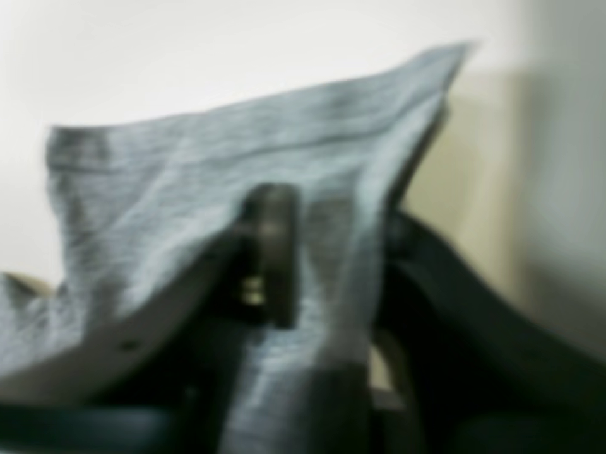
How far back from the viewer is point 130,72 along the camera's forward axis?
0.600 ft

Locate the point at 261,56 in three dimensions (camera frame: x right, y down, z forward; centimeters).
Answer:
(-1.7, -7.2, 14.8)

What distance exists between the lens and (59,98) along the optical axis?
20.6 centimetres

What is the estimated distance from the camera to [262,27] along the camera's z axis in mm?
149

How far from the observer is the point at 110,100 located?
187 mm

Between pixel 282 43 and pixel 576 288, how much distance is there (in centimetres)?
13.8

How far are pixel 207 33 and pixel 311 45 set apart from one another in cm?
5.6

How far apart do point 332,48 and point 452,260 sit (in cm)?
9.8

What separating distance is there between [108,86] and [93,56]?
0.075 feet

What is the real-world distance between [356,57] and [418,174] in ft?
0.171

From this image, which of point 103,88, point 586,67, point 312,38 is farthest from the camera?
point 103,88

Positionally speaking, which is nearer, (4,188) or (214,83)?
(214,83)

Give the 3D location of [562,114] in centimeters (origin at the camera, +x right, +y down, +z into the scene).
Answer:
(8.0, -3.5, 10.0)

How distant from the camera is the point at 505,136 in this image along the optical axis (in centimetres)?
10.7

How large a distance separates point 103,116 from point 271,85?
3.78 inches

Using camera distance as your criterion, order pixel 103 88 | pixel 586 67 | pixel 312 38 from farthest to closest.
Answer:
pixel 103 88
pixel 312 38
pixel 586 67

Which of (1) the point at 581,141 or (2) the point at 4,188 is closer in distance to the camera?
(1) the point at 581,141

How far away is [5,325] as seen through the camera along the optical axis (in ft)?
0.639

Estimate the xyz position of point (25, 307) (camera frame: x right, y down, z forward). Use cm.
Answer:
(-14.6, 4.3, 19.2)

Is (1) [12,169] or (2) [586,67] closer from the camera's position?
(2) [586,67]

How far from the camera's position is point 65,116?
0.202m

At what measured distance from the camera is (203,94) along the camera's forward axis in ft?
0.520

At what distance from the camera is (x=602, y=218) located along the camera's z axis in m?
0.095
